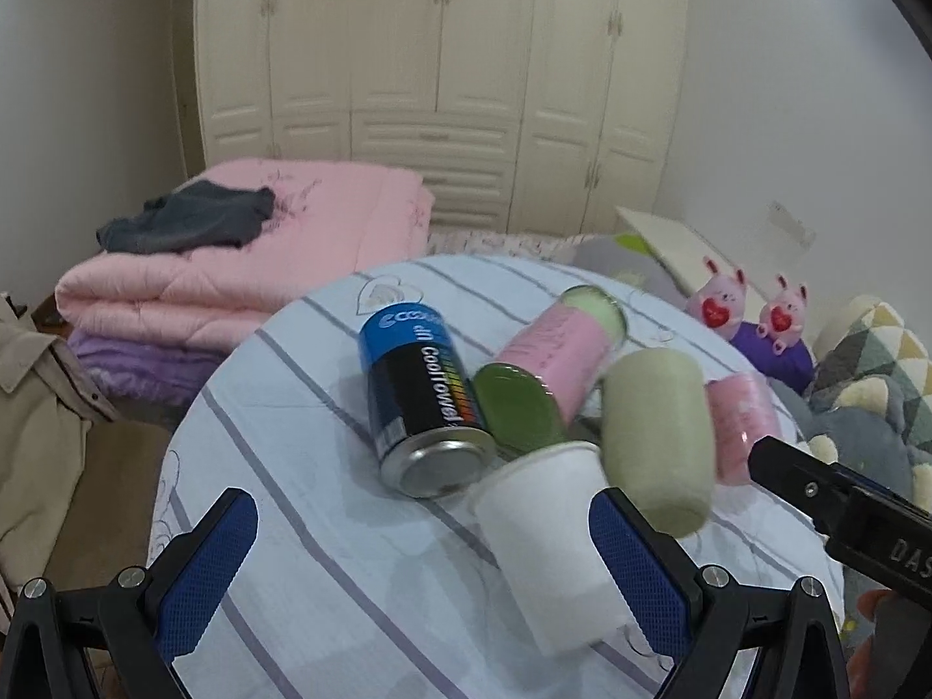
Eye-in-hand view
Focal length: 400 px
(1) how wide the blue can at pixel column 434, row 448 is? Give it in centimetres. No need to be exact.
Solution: 6
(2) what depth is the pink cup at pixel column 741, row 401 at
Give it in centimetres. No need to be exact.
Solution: 22
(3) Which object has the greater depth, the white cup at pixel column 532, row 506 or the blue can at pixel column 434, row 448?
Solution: blue can
